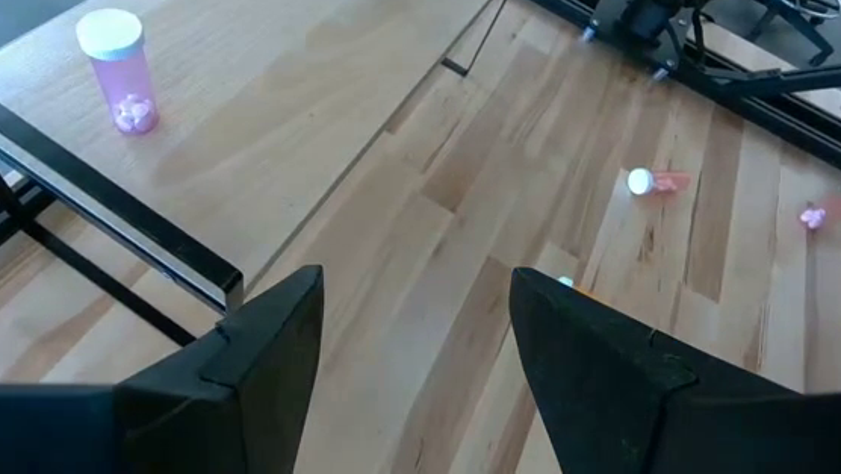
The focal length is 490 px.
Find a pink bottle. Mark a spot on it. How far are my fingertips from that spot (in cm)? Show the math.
Where the fingertips would meet: at (426, 291), depth ≈ 11.0 cm
Pink bottle: at (108, 28), depth ≈ 21.3 cm
Ahead = object depth - fingertip depth = 21.3 - 11.0 = 10.3 cm
Right of the fingertips ≈ -13.0 cm
Down from the fingertips ≈ -9.7 cm
Straight-line distance = sqrt(ahead^2 + right^2 + down^2) = sqrt(10.3^2 + (-13.0)^2 + (-9.7)^2) = 19.2 cm
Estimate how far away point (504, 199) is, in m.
0.489
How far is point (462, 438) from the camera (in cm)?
36.4
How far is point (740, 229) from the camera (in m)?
0.541
